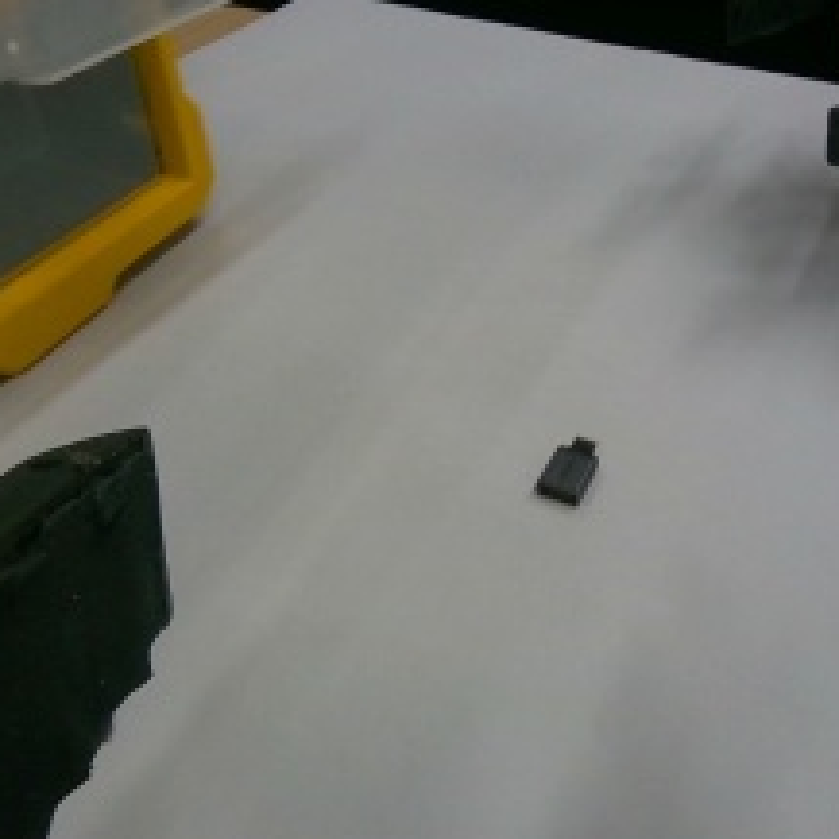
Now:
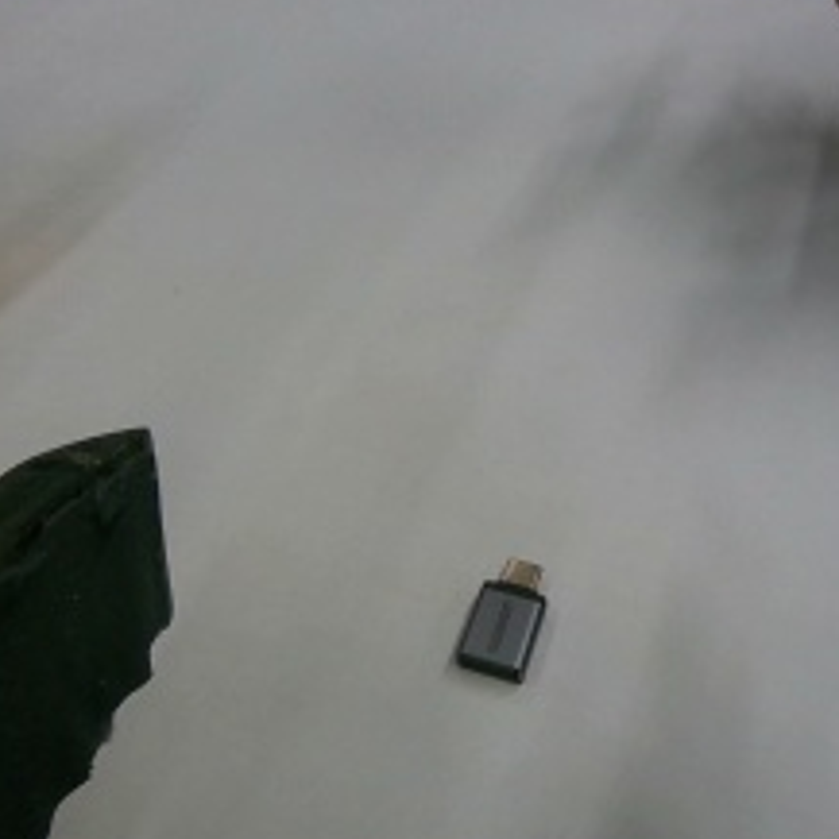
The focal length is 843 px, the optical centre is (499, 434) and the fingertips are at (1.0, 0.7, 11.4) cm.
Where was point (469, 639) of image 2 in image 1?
[546, 478]
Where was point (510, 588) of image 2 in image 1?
[576, 450]
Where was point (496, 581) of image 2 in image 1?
[567, 447]
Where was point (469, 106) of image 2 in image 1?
[571, 151]
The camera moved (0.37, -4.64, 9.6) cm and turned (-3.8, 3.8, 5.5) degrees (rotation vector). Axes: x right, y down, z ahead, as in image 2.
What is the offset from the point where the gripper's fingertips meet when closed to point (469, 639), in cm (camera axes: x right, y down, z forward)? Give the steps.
In image 1: (546, 478)
Lens distortion: small
With the camera's turn undone = (546, 478) rotated by (3.8, -3.8, -5.5) degrees = (491, 420)
Disparity in y = 420 - 639 = -219 px
Pixels from centre = 420 - 434 = -14 px
Depth = (focal length * move down - pixels from centre * move ahead) / disparity = (843 * (-4.64) - (-14) * 9.6) / (-219) = (-3911.52 - (-134.4)) / (-219) = -3777.12 / (-219) = 17.2 cm
Right of the camera = (x - centre x) * depth / focal length = (469 - 499) * 17.2 / 843 = -0.6 cm
Down from the camera = (y - centre y) * depth / focal length = (639 - 434) * 17.2 / 843 = 4.2 cm
Offset = (right, down, depth) - fingertips = (-0.6, 4.2, 17.2) - (1.0, 0.7, 11.4) = (-1.6, 3.5, 5.8) cm
Between the fingers? no
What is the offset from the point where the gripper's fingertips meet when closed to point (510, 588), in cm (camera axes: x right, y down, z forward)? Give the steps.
In image 1: (576, 450)
Lens distortion: small
With the camera's turn undone = (576, 450) rotated by (3.8, -3.8, -5.5) degrees = (518, 389)
Disparity in y = 389 - 588 = -199 px
Pixels from centre = 389 - 434 = -45 px
Depth = (focal length * move down - pixels from centre * move ahead) / disparity = (843 * (-4.64) - (-45) * 9.6) / (-199) = (-3911.52 - (-432)) / (-199) = -3479.52 / (-199) = 17.5 cm
Right of the camera = (x - centre x) * depth / focal length = (510 - 499) * 17.5 / 843 = 0.2 cm
Down from the camera = (y - centre y) * depth / focal length = (588 - 434) * 17.5 / 843 = 3.2 cm
Offset = (right, down, depth) - fingertips = (0.2, 3.2, 17.5) - (1.0, 0.7, 11.4) = (-0.8, 2.5, 6.1) cm
Between the fingers? no
